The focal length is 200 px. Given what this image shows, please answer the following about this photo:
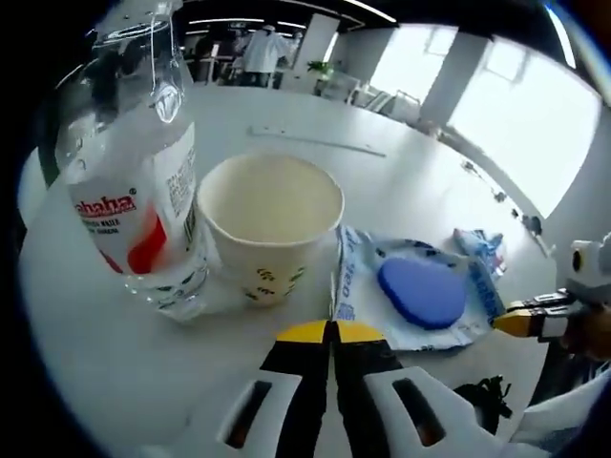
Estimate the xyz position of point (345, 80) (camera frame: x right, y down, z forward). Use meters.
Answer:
(0.309, -2.426, 2.483)

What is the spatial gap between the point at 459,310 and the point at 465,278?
5.6 cm

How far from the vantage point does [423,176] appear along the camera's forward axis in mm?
422

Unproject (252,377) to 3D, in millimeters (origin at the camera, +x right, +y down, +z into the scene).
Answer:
(-26, 51, 56)

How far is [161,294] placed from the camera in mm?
75

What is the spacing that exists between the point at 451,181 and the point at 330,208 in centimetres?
56.4

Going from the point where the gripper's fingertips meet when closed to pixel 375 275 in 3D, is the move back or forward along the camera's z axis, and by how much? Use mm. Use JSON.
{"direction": "forward", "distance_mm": 48}

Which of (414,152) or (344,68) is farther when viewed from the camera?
(344,68)

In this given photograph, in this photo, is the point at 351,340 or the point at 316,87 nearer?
the point at 351,340

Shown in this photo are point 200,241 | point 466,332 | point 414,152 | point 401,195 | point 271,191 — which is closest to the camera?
point 200,241

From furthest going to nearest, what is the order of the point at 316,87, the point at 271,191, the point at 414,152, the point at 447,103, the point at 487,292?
the point at 316,87 > the point at 447,103 > the point at 414,152 > the point at 487,292 > the point at 271,191

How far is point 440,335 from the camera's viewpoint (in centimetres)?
14.2

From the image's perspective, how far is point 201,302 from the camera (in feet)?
0.38

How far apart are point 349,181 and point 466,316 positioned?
233mm

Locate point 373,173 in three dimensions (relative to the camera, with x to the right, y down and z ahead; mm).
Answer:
(84, -109, 335)

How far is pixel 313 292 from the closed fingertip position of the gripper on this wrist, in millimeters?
30

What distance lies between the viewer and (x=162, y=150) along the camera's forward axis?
39 mm

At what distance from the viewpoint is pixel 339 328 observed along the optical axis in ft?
0.31

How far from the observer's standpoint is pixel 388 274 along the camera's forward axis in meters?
0.17

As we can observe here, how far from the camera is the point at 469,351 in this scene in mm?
147

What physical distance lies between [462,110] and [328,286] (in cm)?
300.4

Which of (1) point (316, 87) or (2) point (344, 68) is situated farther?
(2) point (344, 68)

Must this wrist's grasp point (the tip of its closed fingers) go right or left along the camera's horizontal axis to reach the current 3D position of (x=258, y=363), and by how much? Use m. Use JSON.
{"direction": "left", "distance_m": 0.040}

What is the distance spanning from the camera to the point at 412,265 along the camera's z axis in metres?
0.18

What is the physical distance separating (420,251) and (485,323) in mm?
118

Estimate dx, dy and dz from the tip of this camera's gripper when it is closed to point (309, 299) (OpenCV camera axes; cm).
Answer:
(-0.9, -0.3, 2.3)

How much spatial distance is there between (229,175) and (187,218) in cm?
4.0
